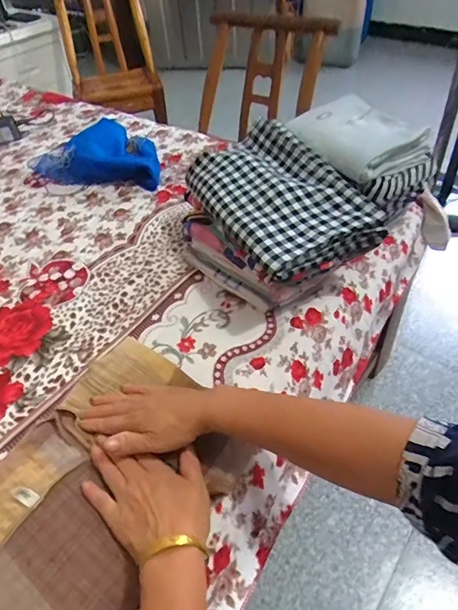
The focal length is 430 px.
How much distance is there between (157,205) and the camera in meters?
0.788

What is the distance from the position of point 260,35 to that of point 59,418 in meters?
1.066

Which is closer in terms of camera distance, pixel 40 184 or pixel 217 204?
pixel 217 204

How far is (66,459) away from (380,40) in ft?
8.845

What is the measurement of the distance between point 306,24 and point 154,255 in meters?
0.764

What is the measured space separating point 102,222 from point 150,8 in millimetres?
1905

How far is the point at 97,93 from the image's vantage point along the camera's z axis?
165.5 centimetres

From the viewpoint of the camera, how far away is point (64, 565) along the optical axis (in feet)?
1.253

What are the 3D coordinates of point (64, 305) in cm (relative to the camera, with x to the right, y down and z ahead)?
(-24.2, 0.0, 63.2)

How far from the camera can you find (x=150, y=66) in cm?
167.5

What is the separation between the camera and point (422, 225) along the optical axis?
733 mm

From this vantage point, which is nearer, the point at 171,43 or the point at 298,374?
the point at 298,374

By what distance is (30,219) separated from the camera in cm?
79.2

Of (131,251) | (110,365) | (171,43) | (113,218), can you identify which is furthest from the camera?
(171,43)

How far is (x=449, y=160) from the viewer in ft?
4.766

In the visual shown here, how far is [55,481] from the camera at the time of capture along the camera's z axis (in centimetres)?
43.7

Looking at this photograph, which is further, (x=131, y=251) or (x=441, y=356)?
(x=441, y=356)

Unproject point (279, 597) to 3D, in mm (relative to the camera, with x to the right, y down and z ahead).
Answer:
(92, 529, 777)

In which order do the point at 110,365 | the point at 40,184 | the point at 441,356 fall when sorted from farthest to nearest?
the point at 441,356 → the point at 40,184 → the point at 110,365

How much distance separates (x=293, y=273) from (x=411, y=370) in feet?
2.364

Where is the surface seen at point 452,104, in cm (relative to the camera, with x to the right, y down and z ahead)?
(34.7, -31.0, 66.6)

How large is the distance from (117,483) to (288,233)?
0.332 meters

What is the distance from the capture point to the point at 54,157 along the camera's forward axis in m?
0.899
